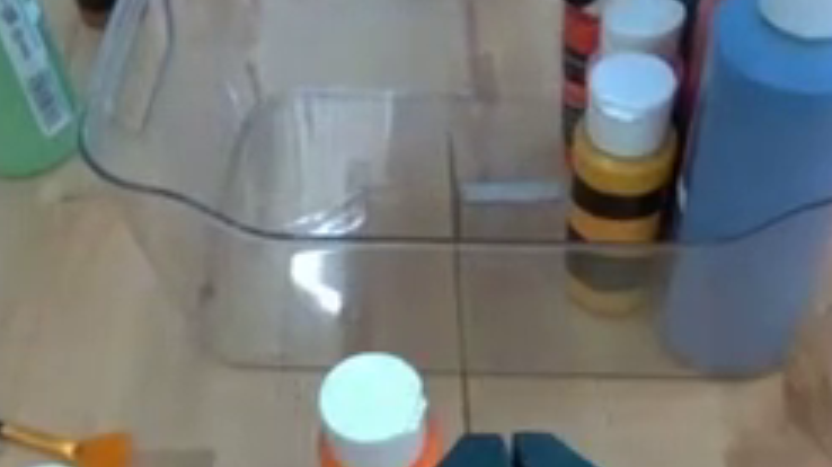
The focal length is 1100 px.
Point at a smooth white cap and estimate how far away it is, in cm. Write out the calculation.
Pixel: (373, 401)
Endpoints: (319, 416), (427, 416)
Size in pixels = 427 - 319 = 108 px
Real size ≈ 2.7 cm
Depth = focal length · real size / size in pixels = 1100 · 2.7 / 108 = 27.5 cm
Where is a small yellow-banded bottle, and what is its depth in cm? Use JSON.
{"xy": [627, 140], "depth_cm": 34.7}
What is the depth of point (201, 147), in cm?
43.9
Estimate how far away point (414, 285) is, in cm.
34.9
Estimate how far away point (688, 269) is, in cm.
33.6
